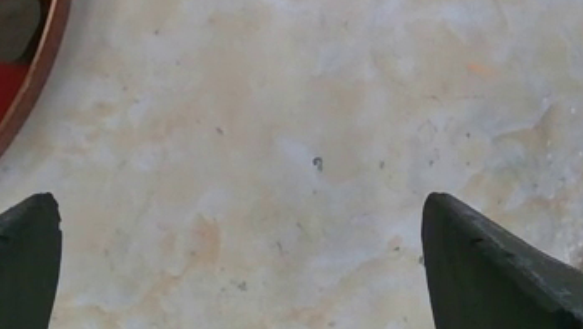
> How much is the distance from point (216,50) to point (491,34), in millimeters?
115 millimetres
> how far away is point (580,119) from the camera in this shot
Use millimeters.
283 millimetres
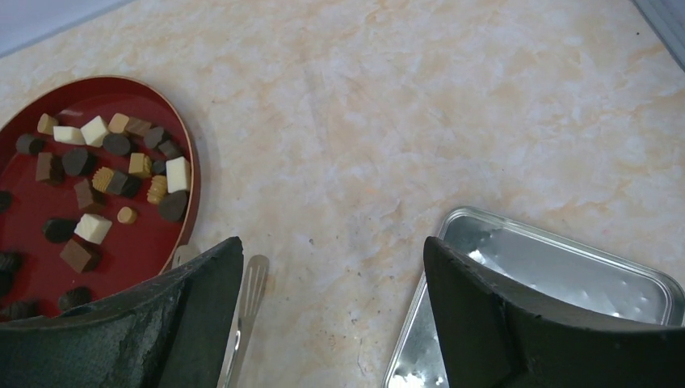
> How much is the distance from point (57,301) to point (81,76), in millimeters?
288 millimetres
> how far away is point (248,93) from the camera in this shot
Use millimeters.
400 millimetres
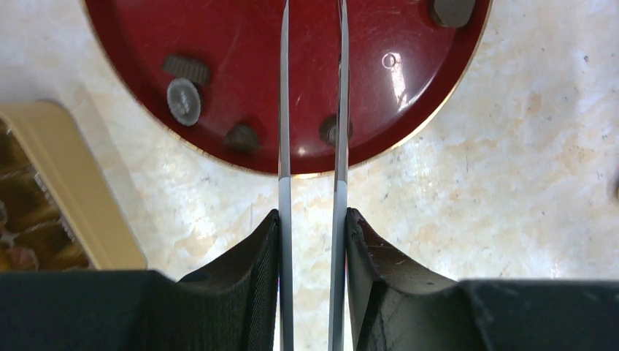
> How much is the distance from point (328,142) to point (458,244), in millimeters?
183 millimetres
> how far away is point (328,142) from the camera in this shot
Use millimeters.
277 millimetres
